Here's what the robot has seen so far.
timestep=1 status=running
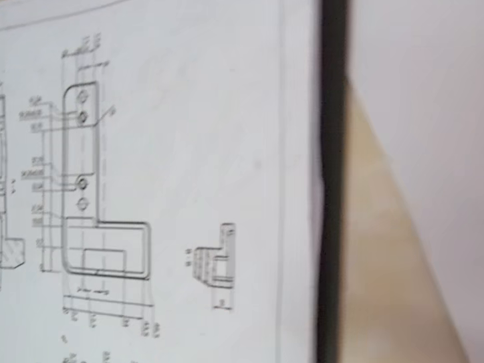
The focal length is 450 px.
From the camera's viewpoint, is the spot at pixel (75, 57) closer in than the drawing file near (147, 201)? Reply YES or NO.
NO
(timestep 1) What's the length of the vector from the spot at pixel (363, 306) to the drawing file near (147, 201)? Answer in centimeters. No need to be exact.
9cm
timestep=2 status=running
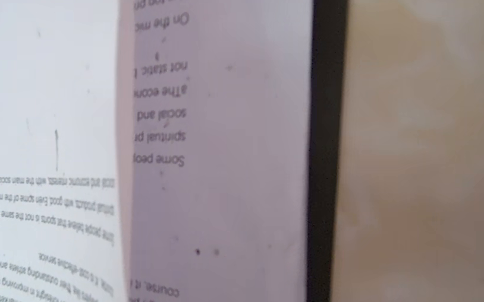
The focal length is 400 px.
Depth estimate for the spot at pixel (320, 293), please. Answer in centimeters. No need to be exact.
11cm
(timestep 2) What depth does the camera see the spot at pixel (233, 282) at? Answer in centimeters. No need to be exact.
11cm
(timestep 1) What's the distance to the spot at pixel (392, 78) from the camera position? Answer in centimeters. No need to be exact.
13cm
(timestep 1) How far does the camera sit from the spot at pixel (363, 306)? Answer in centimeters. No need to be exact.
13cm
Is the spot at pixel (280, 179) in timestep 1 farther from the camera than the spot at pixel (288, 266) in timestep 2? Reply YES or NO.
YES
